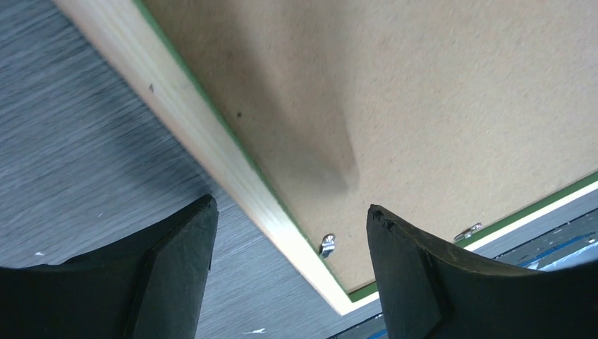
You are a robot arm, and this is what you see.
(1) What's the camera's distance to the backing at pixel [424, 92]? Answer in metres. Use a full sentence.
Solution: The camera sees the backing at pixel [424, 92] at a depth of 0.142m.
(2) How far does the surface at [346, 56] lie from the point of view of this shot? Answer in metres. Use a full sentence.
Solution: The image puts the surface at [346, 56] at a depth of 0.119m.
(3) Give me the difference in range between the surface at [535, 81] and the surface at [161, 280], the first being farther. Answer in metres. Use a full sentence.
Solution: Taking the surface at [161, 280] as the reference, the surface at [535, 81] is farther away by 0.072m.
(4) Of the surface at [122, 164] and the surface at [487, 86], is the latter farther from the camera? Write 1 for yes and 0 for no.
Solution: 1
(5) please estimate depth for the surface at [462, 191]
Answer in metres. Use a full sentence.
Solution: The image puts the surface at [462, 191] at a depth of 0.212m.
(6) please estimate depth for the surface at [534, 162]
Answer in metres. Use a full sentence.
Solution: The surface at [534, 162] has a depth from the camera of 0.214m.
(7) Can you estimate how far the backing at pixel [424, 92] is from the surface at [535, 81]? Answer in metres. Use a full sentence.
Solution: The distance from the surface at [535, 81] to the backing at pixel [424, 92] is 0.069m.
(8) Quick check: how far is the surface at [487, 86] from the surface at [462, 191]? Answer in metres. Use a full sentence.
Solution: The vector from the surface at [487, 86] to the surface at [462, 191] has a length of 0.086m.
